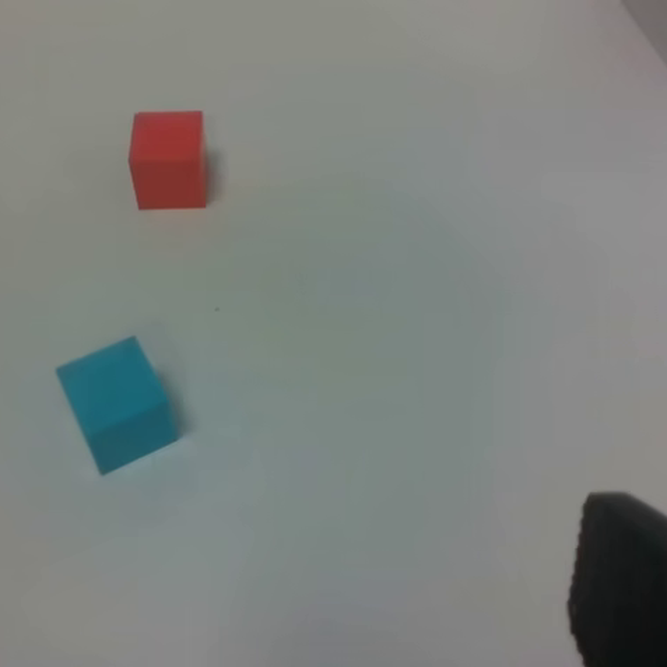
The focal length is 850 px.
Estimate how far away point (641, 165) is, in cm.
51.7
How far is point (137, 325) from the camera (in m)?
0.453
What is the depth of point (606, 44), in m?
0.597
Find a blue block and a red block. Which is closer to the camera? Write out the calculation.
Blue block: pixel (113, 390), depth ≈ 38.1 cm
Red block: pixel (167, 157), depth ≈ 47.3 cm
Depths: 38.1 < 47.3
Closer to the camera: blue block
